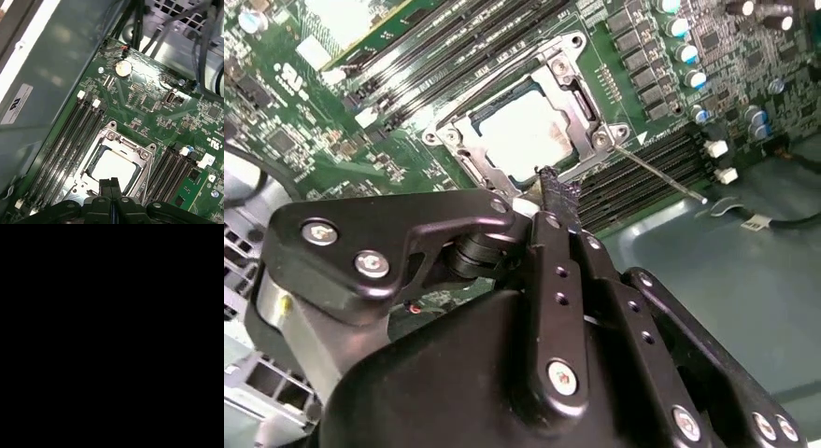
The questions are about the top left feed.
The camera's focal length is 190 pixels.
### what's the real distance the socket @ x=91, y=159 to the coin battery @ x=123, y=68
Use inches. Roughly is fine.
5

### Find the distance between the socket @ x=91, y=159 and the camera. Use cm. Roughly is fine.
22

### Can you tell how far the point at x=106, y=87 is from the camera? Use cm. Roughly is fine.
23

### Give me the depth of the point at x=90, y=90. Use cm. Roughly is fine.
23

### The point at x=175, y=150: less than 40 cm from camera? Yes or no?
yes

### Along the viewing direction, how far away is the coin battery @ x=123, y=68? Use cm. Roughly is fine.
23

